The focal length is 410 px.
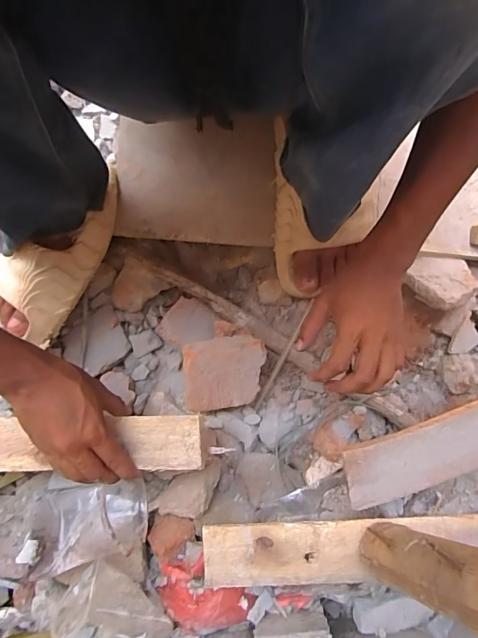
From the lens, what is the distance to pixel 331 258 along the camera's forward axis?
1.704 ft

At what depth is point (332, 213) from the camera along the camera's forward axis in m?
0.407

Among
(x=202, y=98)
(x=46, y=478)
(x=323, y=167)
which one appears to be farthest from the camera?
(x=46, y=478)

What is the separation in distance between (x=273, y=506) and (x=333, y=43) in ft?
1.498

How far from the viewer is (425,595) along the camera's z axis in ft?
0.922

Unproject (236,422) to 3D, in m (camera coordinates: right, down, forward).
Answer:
(-0.003, 0.134, 0.525)

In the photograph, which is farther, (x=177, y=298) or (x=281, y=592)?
(x=177, y=298)

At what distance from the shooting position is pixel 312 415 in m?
0.524

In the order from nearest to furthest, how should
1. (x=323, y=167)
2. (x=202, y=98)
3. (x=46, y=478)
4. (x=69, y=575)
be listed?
(x=323, y=167), (x=202, y=98), (x=69, y=575), (x=46, y=478)

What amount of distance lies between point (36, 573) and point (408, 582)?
0.388 m

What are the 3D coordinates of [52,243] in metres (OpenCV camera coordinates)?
(-0.222, -0.090, 0.496)

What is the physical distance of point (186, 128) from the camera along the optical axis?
21.69 inches

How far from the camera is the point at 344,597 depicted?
1.468 feet

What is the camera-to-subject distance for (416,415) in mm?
535

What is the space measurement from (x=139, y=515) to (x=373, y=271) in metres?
0.391

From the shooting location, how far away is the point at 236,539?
0.418m

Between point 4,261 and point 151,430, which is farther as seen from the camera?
point 4,261

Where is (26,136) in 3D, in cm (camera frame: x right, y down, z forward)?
(-17.0, -14.6, 33.9)

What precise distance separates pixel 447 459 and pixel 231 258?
0.371 meters

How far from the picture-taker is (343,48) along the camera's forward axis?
241mm

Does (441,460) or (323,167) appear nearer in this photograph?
(323,167)

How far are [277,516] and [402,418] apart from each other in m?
0.199

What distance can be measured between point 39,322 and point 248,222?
0.286 metres
